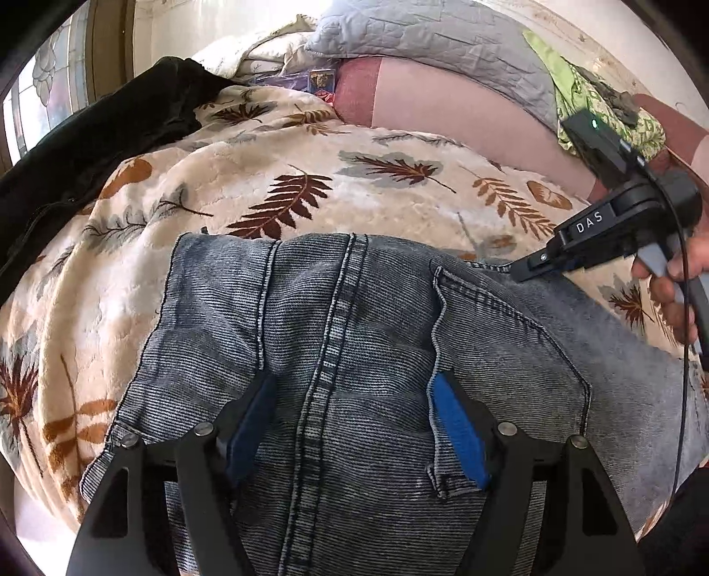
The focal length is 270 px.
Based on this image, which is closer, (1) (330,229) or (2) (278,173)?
(1) (330,229)

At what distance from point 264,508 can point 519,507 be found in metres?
0.084

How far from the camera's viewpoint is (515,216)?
29.3 cm

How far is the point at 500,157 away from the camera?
48.9 cm

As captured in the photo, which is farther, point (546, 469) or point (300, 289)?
point (300, 289)

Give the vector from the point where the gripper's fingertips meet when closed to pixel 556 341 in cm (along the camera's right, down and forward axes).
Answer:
(14.1, -0.9, 1.7)

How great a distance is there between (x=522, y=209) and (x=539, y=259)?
0.199 m

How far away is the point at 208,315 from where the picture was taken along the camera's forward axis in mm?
114

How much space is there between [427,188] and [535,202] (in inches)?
8.37

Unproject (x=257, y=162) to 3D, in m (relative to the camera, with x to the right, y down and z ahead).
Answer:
(-0.108, -0.160, 0.263)

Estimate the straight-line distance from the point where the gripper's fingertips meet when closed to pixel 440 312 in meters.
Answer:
0.054

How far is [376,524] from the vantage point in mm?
76

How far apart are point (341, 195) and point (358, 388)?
0.660 feet

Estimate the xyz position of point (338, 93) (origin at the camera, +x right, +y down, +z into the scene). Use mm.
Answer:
(-33, -465, 469)

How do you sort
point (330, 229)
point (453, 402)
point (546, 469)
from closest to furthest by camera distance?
point (546, 469) < point (453, 402) < point (330, 229)

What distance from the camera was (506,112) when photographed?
0.420 metres

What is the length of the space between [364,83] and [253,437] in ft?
2.086

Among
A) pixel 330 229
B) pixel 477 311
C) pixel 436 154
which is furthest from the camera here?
pixel 436 154

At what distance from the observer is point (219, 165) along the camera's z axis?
0.226m

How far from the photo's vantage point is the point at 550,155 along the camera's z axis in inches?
17.53

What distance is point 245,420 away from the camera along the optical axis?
0.241 feet

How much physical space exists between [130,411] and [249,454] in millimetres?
68

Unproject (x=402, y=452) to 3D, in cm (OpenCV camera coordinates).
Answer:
(1.9, 5.7, 9.2)

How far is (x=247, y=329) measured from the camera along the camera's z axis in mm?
110

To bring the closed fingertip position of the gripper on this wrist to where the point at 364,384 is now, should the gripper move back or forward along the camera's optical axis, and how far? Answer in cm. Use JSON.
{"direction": "back", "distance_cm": 2.5}

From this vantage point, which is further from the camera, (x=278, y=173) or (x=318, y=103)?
(x=318, y=103)

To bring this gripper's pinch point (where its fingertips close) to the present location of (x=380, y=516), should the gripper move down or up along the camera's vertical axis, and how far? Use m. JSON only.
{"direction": "down", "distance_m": 0.044}
